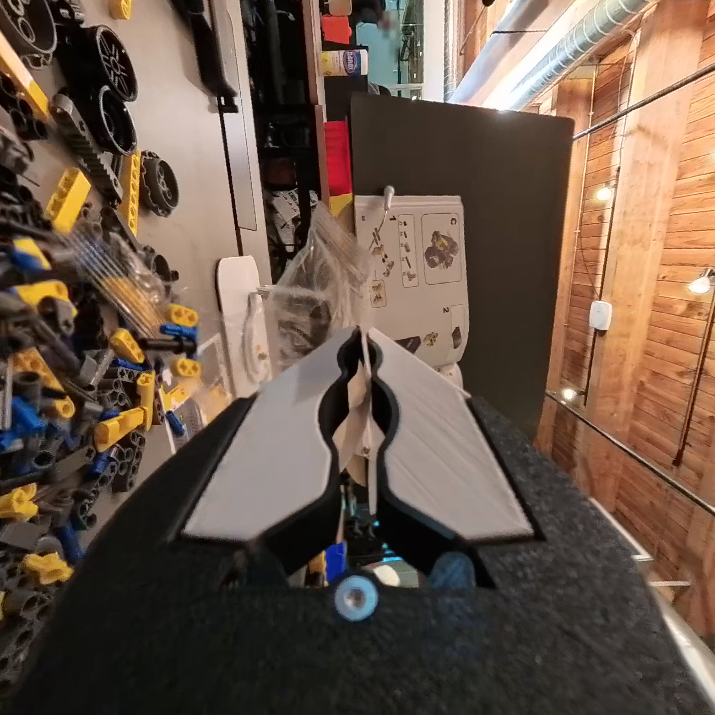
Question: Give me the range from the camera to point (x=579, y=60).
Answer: 2.96 m.

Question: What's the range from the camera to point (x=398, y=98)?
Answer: 0.34 m.

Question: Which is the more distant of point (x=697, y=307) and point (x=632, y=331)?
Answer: Point (x=632, y=331).

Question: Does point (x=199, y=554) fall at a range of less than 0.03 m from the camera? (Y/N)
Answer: N.

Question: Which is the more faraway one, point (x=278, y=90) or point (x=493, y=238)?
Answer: Point (x=278, y=90).

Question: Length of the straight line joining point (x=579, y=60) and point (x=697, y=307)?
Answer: 2.16 m.

